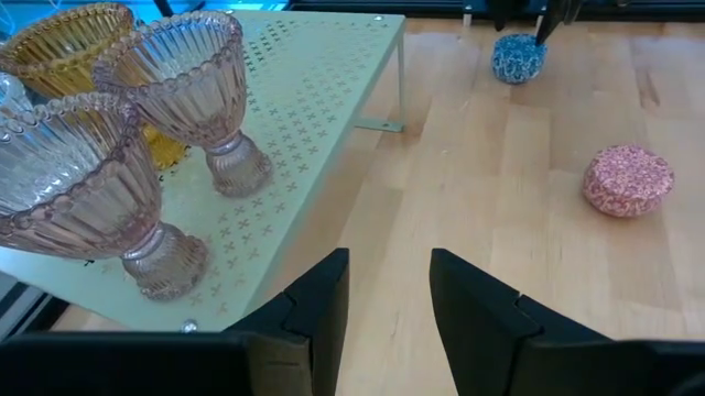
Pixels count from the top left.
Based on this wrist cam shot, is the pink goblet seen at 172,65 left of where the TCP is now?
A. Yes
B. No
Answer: A
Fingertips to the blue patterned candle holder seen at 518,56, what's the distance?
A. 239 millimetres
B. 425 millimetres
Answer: B
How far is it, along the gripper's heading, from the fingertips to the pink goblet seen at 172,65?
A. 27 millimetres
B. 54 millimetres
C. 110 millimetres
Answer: C
